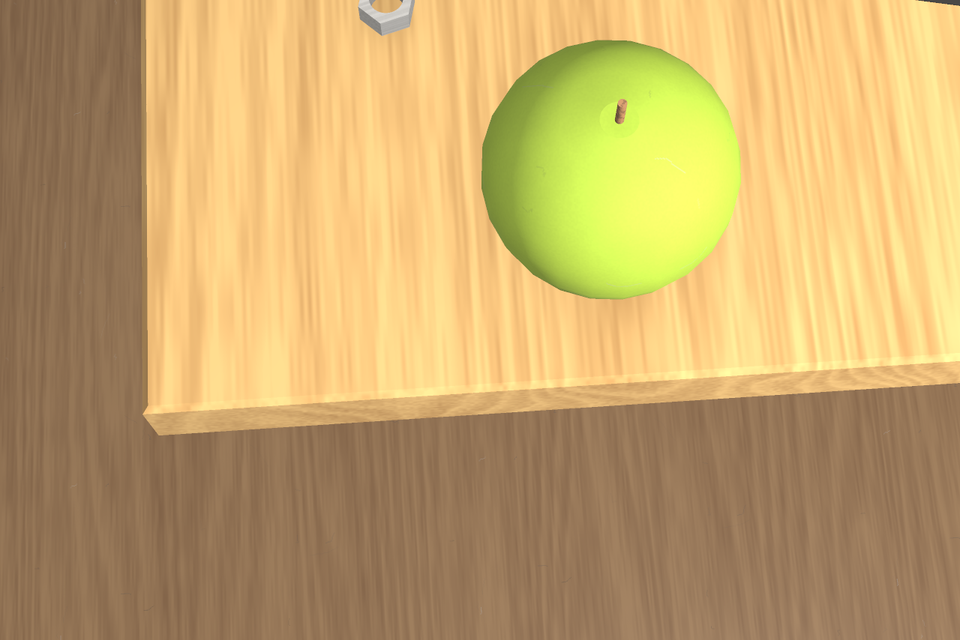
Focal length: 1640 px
how far away is the spot at [847, 493] from the camera in this shot
(Unit: cm) Leave out the unit. Answer: 127.6
Check the photo: how much farther is the spot at [739, 501] than the spot at [552, 165] in cm? Leave out the unit. Answer: 83.7
Looking at this photo, what's the depth of the spot at [519, 101] in cm? Leave out the unit. Answer: 45.0
From this vantage point, how far off is the spot at [550, 73] in cm? Leave out the unit. Answer: 44.9
